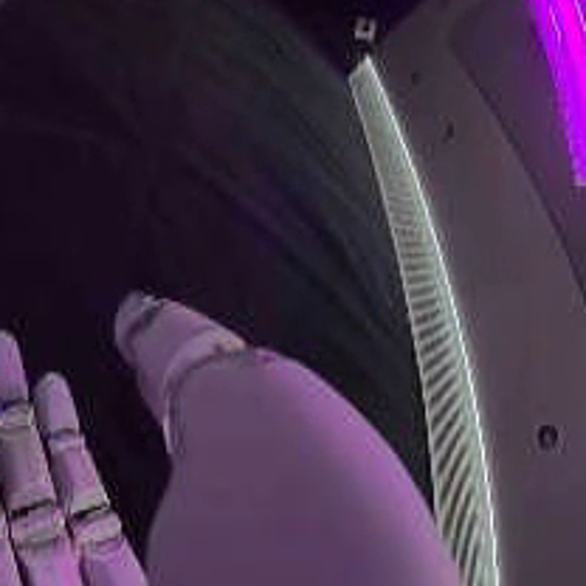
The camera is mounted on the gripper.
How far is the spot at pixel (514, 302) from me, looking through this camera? 173 cm
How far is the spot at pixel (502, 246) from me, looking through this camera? 184 cm
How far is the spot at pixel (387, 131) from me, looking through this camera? 264 cm
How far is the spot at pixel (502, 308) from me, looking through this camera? 177 cm
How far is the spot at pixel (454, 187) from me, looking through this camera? 216 cm
